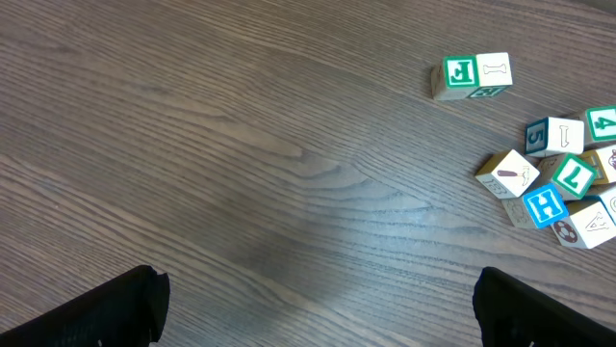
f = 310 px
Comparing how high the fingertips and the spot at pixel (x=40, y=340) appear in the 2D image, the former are higher.
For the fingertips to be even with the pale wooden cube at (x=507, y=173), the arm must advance 7 inches.
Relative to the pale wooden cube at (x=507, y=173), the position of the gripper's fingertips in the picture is lower.
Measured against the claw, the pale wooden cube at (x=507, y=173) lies right.
